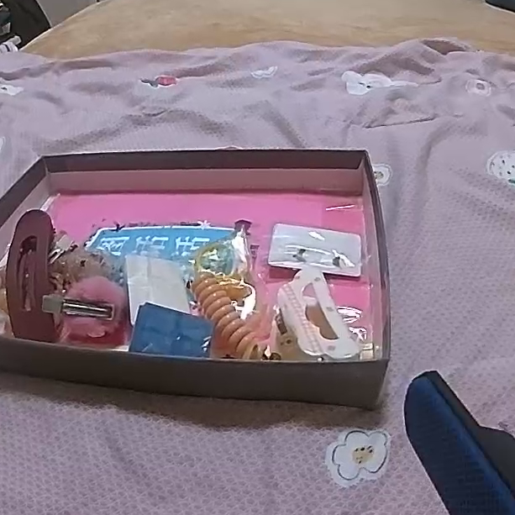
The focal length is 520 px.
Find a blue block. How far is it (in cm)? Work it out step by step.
Location: (169, 333)
Edge pixels: (133, 327), (211, 336)
Span in pixels = √((211 - 133)² + (336 - 327)²) = 79 px
True span ≈ 4.3 cm
Depth = focal length · true span / span in pixels = 520 · 4.3 / 79 = 28.3 cm
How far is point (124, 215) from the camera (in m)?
0.444
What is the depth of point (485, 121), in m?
0.475
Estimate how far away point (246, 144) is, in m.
0.502
